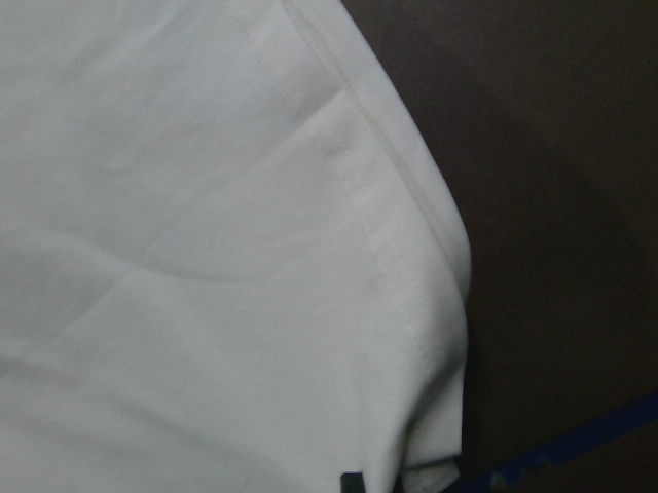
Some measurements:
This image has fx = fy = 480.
the point at (25, 278) range from camera (meters): 0.215
distance camera to the point at (130, 312) (meters): 0.212
the point at (115, 379) depth (meters): 0.214
